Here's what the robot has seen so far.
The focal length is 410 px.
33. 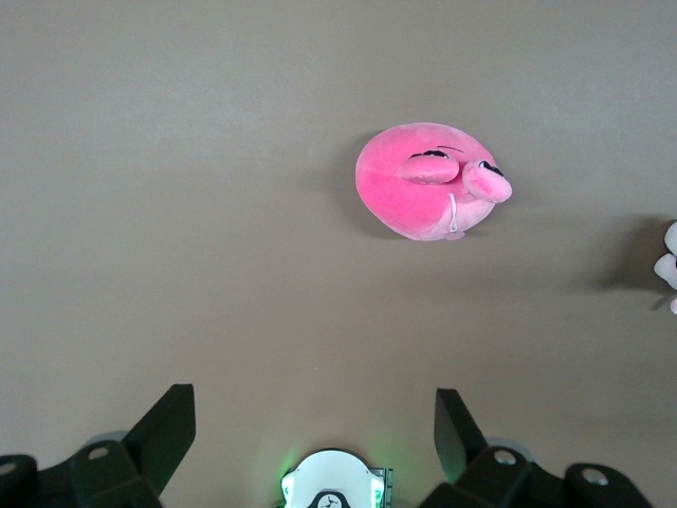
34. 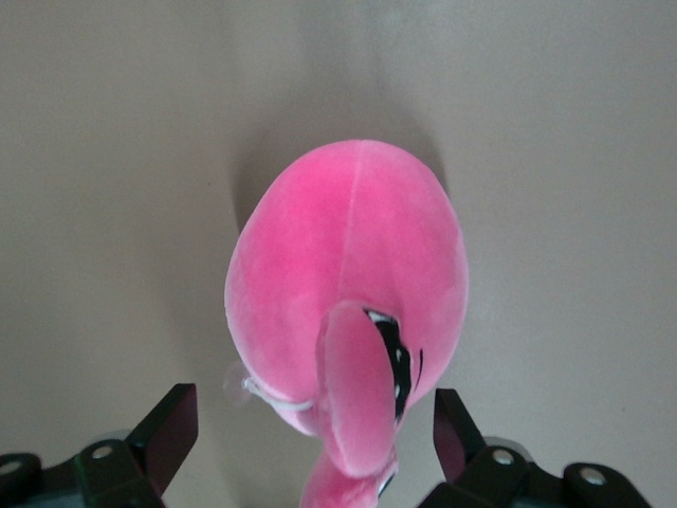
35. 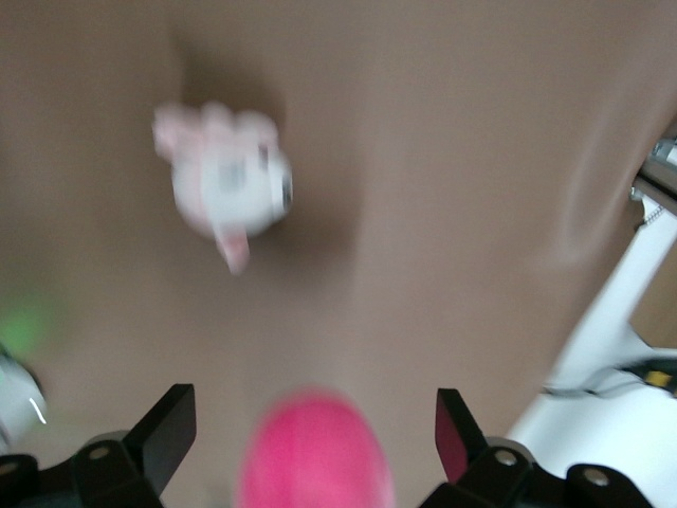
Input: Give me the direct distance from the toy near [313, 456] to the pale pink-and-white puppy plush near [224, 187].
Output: About 252 mm apart.
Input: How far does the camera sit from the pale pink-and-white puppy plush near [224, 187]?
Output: 396 mm from the camera.
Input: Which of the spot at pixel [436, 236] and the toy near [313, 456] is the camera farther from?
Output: That would be the spot at pixel [436, 236].
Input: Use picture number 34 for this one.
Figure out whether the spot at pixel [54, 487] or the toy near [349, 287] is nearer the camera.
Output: The spot at pixel [54, 487] is nearer the lens.
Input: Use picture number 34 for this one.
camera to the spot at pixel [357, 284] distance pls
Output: Approximately 179 mm.
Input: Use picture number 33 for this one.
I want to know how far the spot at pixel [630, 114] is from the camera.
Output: Roughly 577 mm.
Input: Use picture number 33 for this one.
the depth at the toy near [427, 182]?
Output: Around 451 mm.
